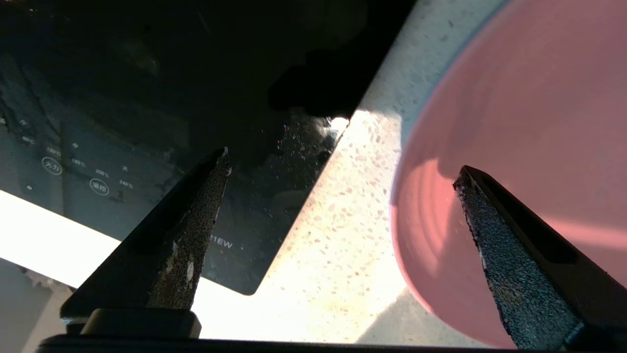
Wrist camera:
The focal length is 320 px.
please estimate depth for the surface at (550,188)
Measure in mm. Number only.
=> 160
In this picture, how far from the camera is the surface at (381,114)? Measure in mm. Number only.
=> 154
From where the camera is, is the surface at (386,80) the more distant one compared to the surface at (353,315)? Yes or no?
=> no
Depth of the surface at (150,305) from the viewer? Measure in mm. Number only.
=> 68
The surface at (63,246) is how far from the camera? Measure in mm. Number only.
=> 252
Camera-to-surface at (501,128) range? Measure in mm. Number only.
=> 146
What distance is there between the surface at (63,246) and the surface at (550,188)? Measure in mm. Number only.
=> 337
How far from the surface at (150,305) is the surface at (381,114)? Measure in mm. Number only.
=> 124
